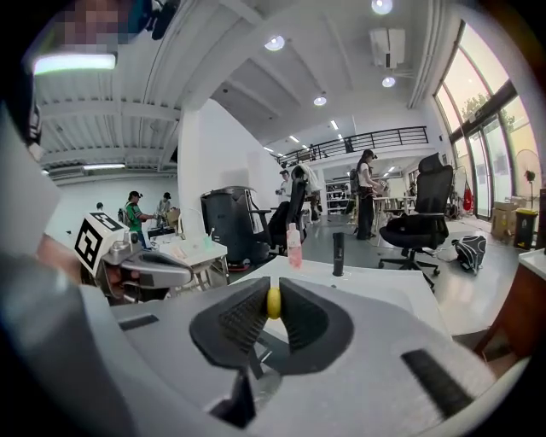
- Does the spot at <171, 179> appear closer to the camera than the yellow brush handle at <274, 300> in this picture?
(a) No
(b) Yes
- (a)
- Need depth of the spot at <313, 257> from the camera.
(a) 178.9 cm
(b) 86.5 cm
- (a)
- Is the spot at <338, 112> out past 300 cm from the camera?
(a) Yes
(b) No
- (a)
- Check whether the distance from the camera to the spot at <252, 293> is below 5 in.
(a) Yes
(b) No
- (a)
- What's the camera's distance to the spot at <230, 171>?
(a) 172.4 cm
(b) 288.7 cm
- (b)
